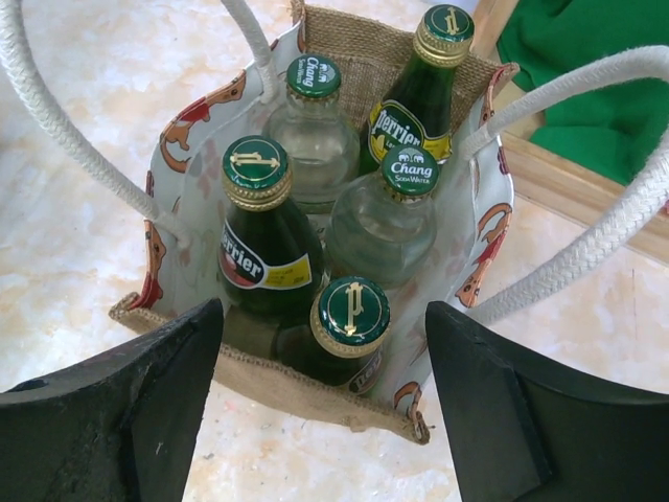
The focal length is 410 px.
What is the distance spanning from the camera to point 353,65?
266mm

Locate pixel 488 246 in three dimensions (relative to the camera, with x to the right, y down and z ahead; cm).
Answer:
(7.7, -0.4, 20.4)

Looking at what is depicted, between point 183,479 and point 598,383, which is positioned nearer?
point 598,383

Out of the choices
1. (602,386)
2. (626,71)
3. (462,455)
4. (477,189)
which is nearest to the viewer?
(602,386)

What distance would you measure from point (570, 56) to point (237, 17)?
13.50 inches

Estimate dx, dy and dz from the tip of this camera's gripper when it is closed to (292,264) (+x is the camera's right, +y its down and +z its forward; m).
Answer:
(-0.018, -0.015, 0.063)

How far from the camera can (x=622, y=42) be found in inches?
13.36

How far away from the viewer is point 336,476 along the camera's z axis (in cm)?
28.8

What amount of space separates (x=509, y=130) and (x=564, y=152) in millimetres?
63

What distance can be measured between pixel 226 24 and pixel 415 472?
0.457 m

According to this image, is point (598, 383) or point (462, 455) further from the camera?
point (462, 455)

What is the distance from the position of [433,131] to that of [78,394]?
0.224 meters

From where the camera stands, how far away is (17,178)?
0.344 meters

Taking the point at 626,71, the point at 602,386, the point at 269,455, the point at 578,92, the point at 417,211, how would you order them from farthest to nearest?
the point at 269,455, the point at 417,211, the point at 578,92, the point at 626,71, the point at 602,386

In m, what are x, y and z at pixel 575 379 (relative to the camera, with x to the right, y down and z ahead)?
(0.046, 0.024, 0.078)

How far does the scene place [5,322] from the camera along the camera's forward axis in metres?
0.302

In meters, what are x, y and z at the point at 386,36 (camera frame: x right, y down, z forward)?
(0.030, -0.128, 0.238)

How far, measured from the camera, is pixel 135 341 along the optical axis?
0.104 metres

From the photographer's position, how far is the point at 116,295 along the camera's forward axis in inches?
12.50

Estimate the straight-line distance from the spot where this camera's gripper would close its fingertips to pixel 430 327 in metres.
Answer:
0.038

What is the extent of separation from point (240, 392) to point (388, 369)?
0.128m

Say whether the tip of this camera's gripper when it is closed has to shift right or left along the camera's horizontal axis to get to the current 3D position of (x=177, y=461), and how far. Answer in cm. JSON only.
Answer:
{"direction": "left", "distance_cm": 3.8}

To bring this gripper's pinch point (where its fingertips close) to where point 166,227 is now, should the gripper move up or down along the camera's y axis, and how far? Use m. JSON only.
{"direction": "up", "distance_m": 0.033}

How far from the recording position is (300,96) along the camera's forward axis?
0.651 feet

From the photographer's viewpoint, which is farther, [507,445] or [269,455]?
[269,455]

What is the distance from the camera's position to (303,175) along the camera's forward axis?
0.239 m

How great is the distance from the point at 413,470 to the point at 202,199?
23.8 centimetres
